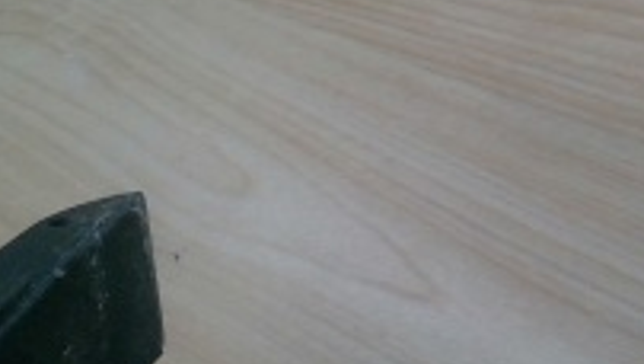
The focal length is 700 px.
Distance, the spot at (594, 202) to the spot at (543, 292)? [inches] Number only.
0.9

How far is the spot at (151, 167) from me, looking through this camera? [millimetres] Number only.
163

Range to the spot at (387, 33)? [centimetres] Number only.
17.1

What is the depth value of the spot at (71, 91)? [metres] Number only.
0.188

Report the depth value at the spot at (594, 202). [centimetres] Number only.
12.6

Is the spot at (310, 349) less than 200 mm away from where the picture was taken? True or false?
True.

